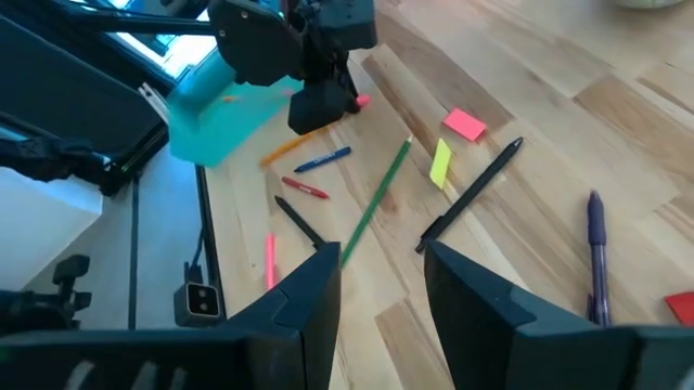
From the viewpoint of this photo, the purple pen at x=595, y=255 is 260mm away.
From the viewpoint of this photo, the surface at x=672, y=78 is 285mm away.
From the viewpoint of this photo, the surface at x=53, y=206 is 2416mm away.
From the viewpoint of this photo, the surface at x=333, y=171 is 439mm away.
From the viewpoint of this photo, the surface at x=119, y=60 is 574mm away.
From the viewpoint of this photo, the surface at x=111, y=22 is 531mm away.
